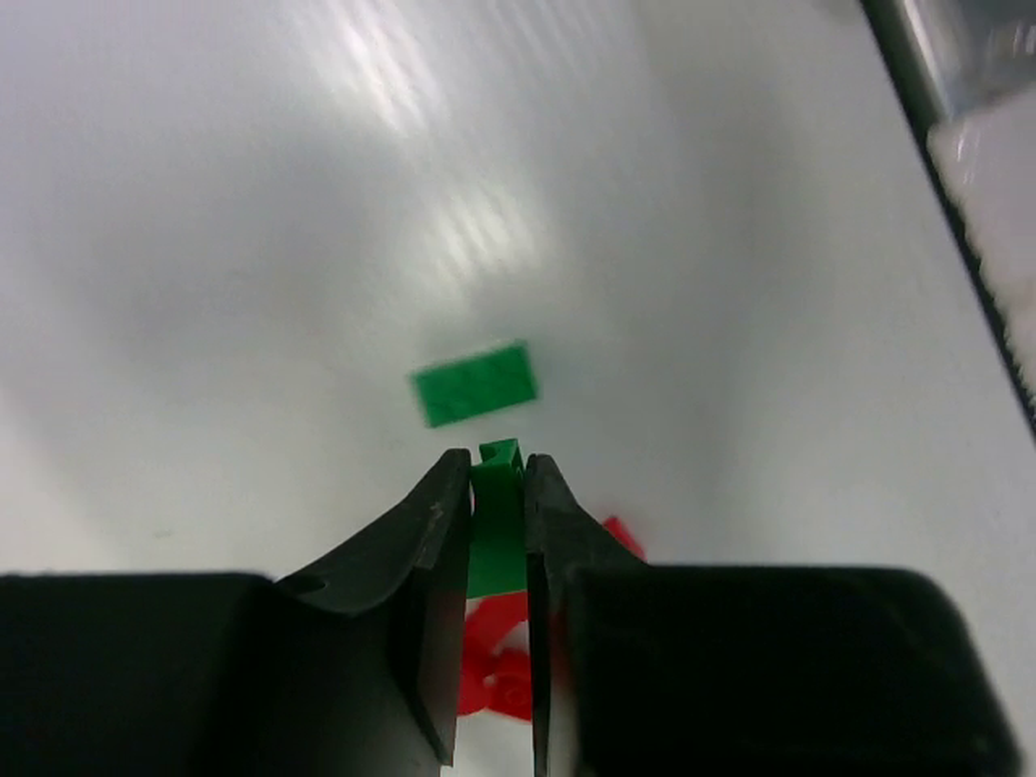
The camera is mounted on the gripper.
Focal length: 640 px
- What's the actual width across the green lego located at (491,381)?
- Something like 1.5 centimetres.
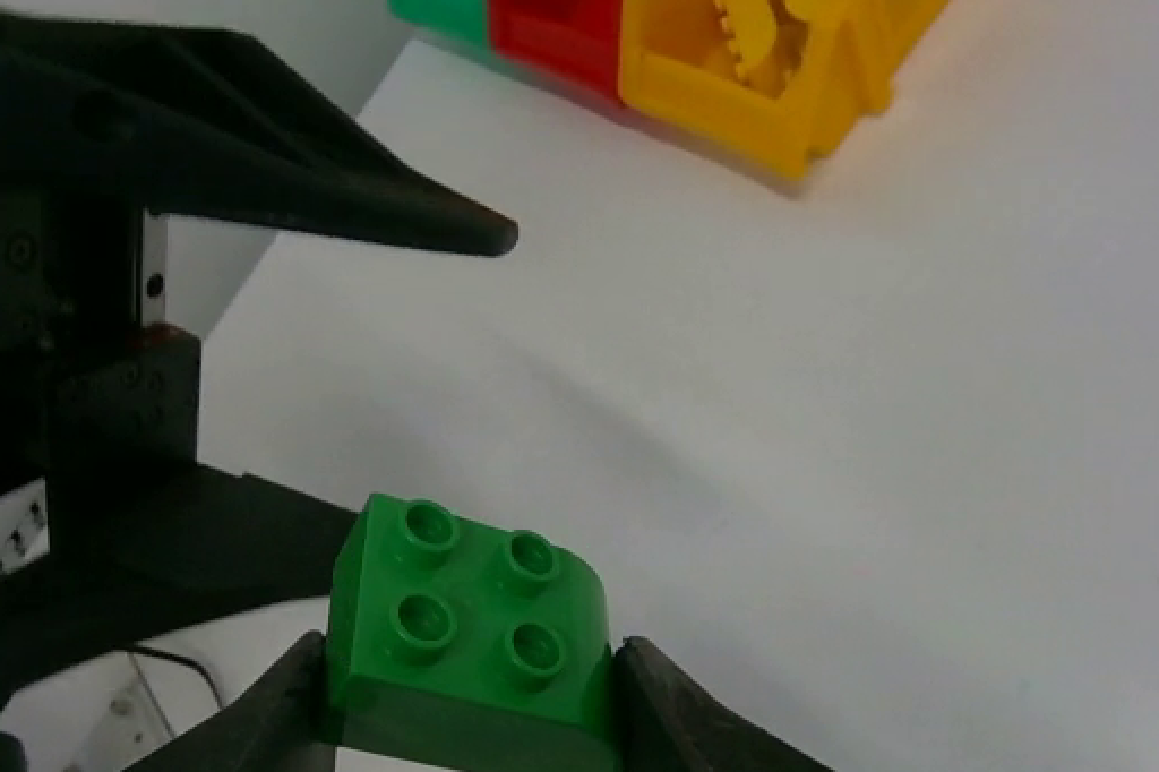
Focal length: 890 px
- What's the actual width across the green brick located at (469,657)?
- Something like 4.0 centimetres.
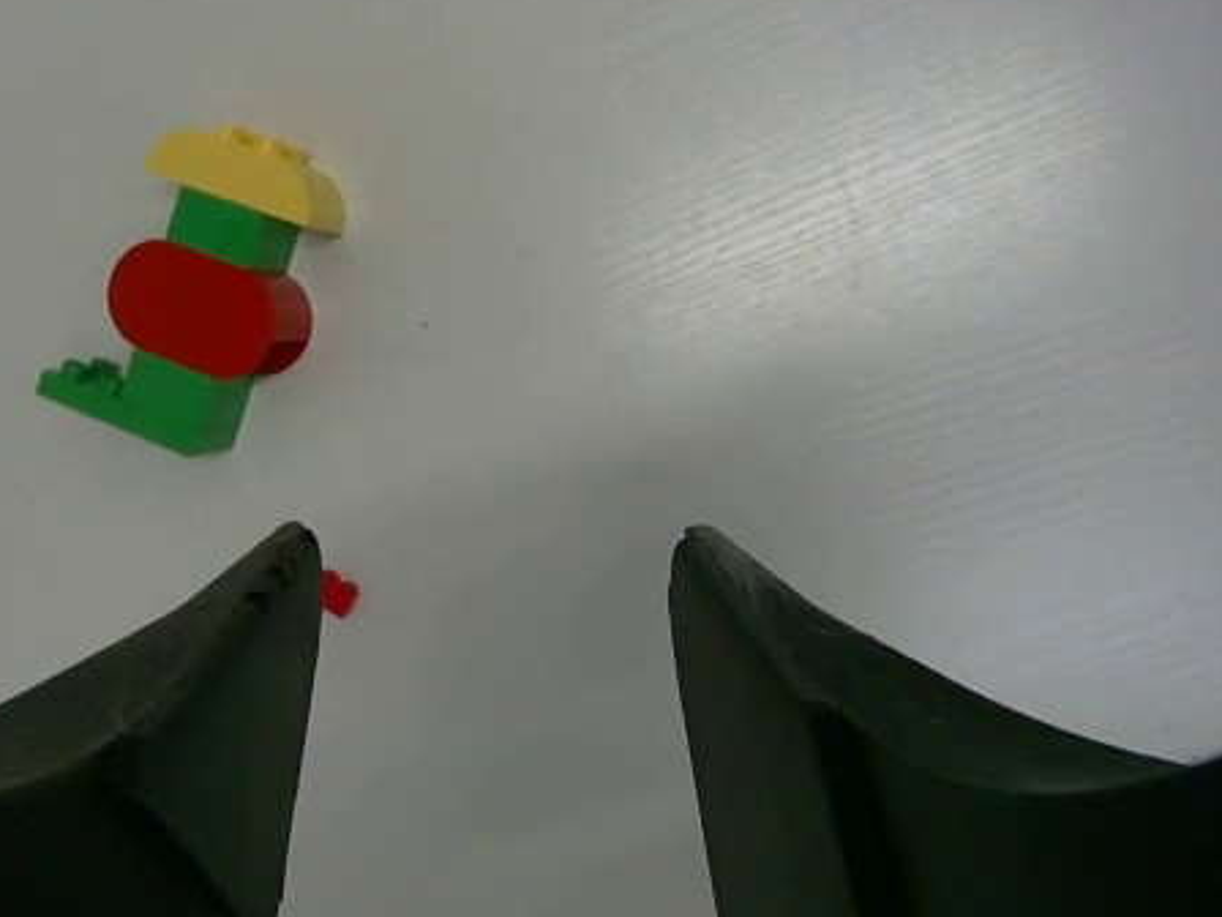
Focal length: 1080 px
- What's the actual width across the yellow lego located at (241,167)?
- Something like 2.4 centimetres.
